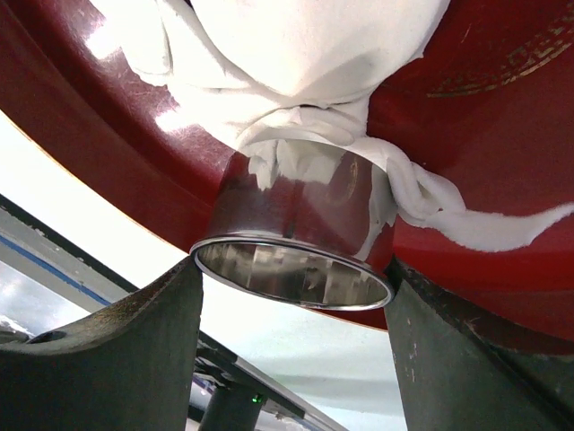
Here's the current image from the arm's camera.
Prompt: Could you check if the spot at (353, 111) is closer to the camera than 20 centimetres? Return a boolean.
Response: true

Prompt: From where the camera sits, does the spot at (530, 278) lie nearer than the spot at (247, 53)? Return a boolean.
Response: false

Prompt: distance from camera to the spot at (425, 57)? No need to be exact. Write numbers in words.
Response: ten centimetres

Prompt: Depth reading at the spot at (174, 226)? No need to be exact. Write numbers in words.
Response: eighteen centimetres

Prompt: What's the length of the vector from the spot at (374, 388) to the spot at (353, 111)? No need to be exact. Write numbers in words.
Response: thirty-two centimetres

